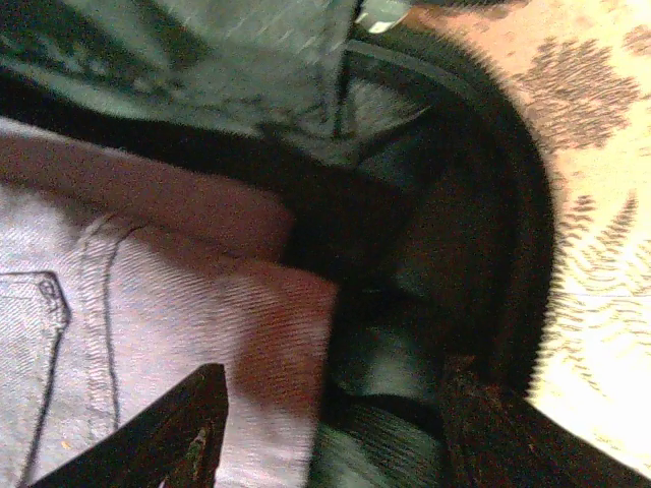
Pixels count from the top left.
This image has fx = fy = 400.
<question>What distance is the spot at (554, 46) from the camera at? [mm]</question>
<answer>205mm</answer>
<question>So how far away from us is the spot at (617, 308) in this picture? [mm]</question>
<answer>188mm</answer>
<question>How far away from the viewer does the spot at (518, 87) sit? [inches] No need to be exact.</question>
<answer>8in</answer>
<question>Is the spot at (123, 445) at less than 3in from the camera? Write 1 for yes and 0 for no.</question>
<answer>1</answer>
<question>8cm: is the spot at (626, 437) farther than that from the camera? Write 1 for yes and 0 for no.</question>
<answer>1</answer>
